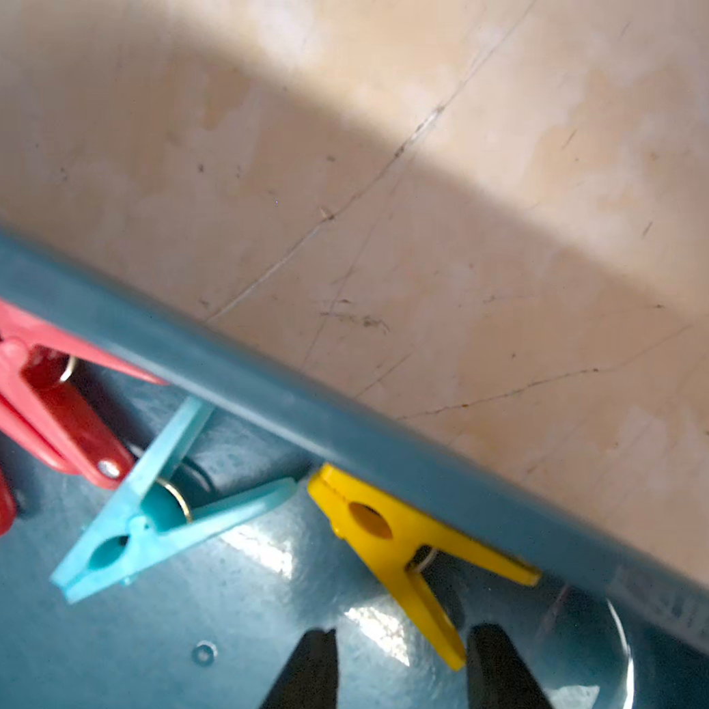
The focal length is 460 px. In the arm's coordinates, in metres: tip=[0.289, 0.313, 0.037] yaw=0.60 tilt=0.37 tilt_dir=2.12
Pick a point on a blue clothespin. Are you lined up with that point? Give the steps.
Blue clothespin: pixel (156, 510)
Going straight down, the gripper lands at: (395, 604)
Gap right in the picture ≈ -0.055 m
Gap up in the picture ≈ 0.027 m
Picture right, in the arm's axes = (cos(yaw), sin(yaw)) = (cos(0.60), sin(0.60)) = (0.825, 0.565)
Picture up, in the arm's axes = (-sin(yaw), cos(yaw)) = (-0.565, 0.825)
Move = gap right · picture right + gap up · picture up = -0.055 · (0.825, 0.565) + 0.027 · (-0.565, 0.825) = (-0.061, -0.009) m
Goal = tip + move = (0.289, 0.313) + (-0.061, -0.009) = (0.228, 0.304) m
Distance to move = √((-0.061)² + (-0.009)²) = 0.062 m
Lined up (within 0.02 m)? 0.062 ≥ 0.02, so no
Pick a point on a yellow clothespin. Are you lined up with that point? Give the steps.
Yellow clothespin: pixel (404, 546)
Going straight down, the gripper lands at: (395, 604)
Gap right in the picture ≈ 0.003 m
Gap up in the picture ≈ 0.019 m
Picture right, in the arm's axes = (cos(yaw), sin(yaw)) = (cos(0.60), sin(0.60)) = (0.825, 0.565)
Picture up, in the arm's axes = (-sin(yaw), cos(yaw)) = (-0.565, 0.825)
Move = gap right · picture right + gap up · picture up = 0.003 · (0.825, 0.565) + 0.019 · (-0.565, 0.825) = (-0.008, 0.017) m
Goal = tip + move = (0.289, 0.313) + (-0.008, 0.017) = (0.281, 0.330) m
Distance to move = √((-0.008)² + 0.017²) = 0.019 m
Lined up (within 0.02 m)? 0.019 < 0.02, so yes
